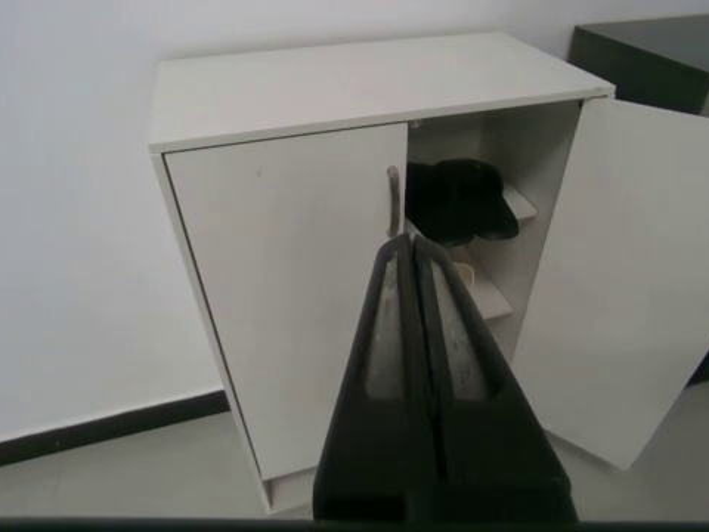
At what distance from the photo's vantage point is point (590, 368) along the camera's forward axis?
0.72 m

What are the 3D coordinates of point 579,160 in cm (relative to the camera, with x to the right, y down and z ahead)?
(26.8, -12.6, 56.8)

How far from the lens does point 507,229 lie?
63.8 cm

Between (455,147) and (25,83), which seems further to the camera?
(455,147)

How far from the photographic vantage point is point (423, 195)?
68.7cm

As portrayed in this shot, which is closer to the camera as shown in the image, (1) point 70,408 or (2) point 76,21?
(2) point 76,21

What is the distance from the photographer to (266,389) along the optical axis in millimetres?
647

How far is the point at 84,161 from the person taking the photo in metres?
0.67

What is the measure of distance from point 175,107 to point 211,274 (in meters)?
0.17

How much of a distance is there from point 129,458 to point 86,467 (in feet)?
0.26

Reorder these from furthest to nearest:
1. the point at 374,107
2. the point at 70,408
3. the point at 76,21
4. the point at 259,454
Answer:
the point at 70,408 > the point at 259,454 > the point at 76,21 > the point at 374,107

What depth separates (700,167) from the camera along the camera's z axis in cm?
50.0

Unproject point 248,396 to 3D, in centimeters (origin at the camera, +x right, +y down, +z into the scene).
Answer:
(-13.9, 17.3, 64.6)

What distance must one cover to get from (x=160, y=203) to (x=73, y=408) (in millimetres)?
487

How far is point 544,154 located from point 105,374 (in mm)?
839

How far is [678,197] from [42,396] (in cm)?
105.2

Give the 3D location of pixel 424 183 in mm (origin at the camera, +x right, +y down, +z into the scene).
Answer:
(102, -119, 700)

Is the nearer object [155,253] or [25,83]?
[25,83]

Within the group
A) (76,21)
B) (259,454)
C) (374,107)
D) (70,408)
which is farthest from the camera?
(70,408)

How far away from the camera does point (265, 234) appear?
49.7 cm

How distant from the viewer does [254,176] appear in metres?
0.45

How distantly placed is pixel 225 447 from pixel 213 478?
0.207ft

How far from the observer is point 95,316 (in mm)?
826
